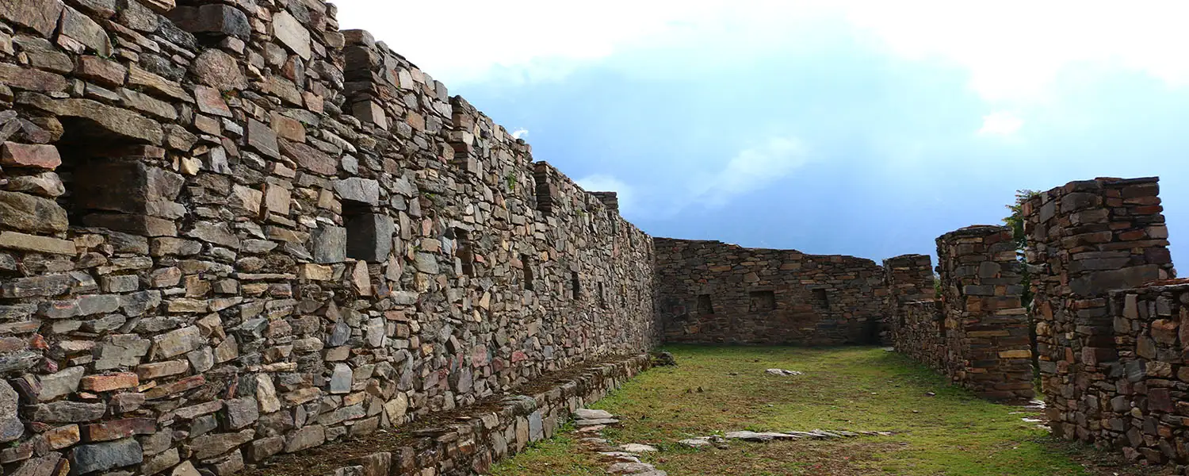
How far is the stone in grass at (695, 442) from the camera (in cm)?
725.4
